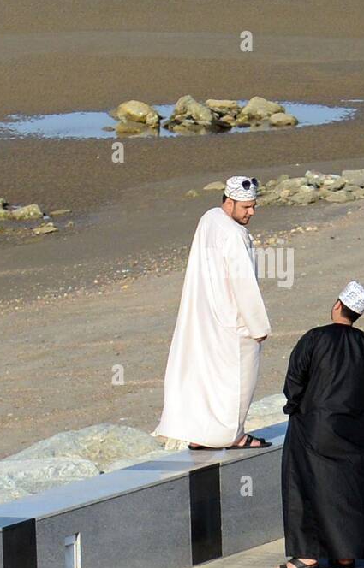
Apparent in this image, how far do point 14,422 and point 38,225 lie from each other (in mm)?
9019

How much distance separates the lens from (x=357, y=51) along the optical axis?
3540cm

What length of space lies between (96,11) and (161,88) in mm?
6640

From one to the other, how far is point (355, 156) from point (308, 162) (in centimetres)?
66

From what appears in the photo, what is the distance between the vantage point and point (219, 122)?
30646 mm

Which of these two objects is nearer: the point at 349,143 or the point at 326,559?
the point at 326,559

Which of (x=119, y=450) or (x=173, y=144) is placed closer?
(x=119, y=450)

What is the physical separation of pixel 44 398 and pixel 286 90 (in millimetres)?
15972

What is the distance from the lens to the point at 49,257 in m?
24.2

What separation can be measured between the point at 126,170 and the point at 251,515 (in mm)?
17505

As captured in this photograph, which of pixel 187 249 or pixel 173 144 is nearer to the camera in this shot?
pixel 187 249

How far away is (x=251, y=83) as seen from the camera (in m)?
33.3

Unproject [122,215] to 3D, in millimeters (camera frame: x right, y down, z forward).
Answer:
(-713, -833, 26027)

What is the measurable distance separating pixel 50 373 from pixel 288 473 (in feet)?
26.7

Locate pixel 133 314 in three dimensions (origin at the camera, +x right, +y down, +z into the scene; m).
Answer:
(-0.46, 0.29, 20.40)

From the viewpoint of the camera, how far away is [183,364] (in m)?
10.9

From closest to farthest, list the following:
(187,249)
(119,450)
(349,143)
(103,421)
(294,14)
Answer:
(119,450)
(103,421)
(187,249)
(349,143)
(294,14)

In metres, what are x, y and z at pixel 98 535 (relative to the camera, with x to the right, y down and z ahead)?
(-0.40, 1.20, 10.23)

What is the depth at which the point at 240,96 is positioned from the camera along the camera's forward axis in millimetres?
32548

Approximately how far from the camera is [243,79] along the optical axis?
33549mm

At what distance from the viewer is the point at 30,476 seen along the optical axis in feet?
39.4

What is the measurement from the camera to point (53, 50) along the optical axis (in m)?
36.5

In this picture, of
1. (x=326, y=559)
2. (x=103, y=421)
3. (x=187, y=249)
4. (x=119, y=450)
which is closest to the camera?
(x=326, y=559)
